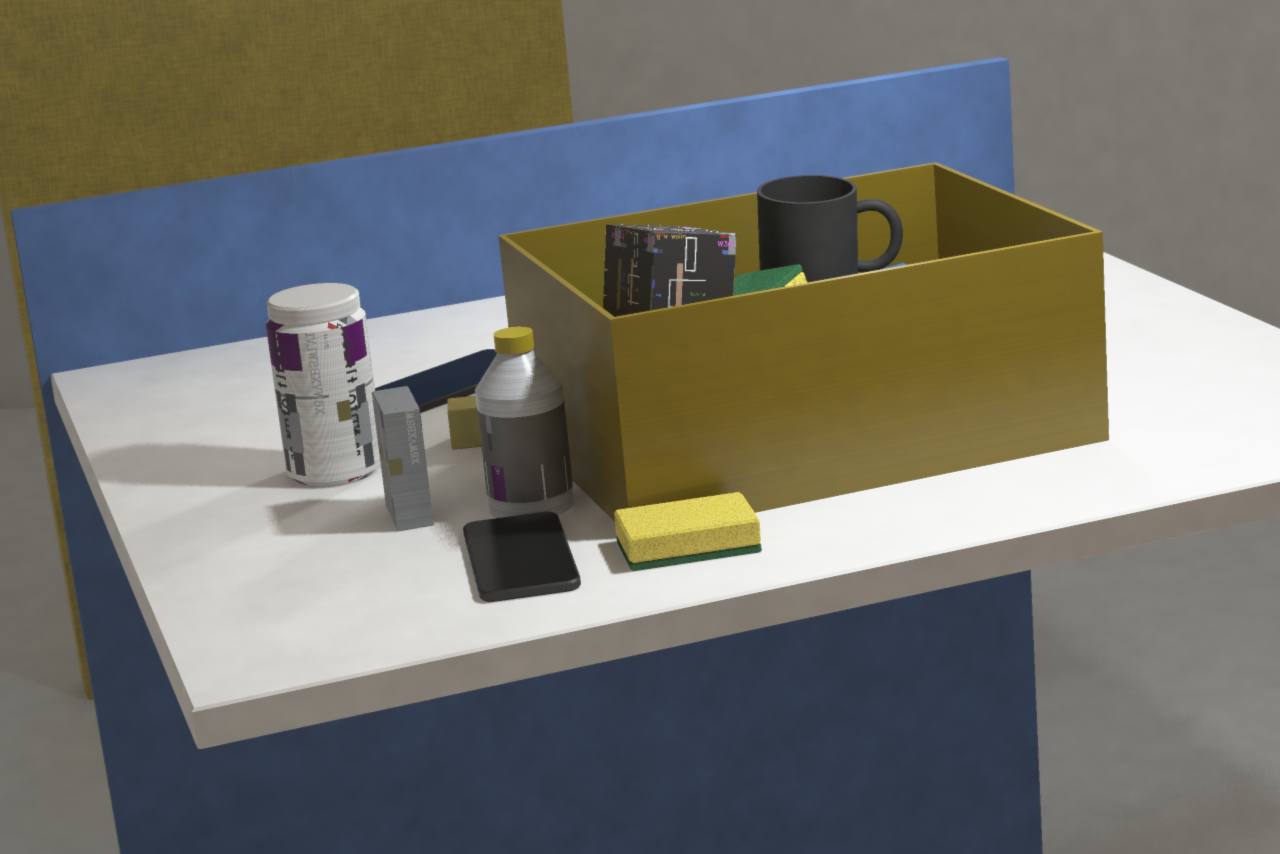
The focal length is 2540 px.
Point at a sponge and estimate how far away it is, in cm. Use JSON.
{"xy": [687, 531], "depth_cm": 183.0}
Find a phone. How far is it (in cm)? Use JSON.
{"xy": [520, 557], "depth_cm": 185.5}
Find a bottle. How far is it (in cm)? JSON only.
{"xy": [523, 430], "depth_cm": 192.7}
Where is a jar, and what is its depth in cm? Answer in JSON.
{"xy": [323, 383], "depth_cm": 203.5}
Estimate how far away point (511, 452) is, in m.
1.93
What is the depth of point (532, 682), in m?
2.71
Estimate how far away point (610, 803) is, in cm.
278.2
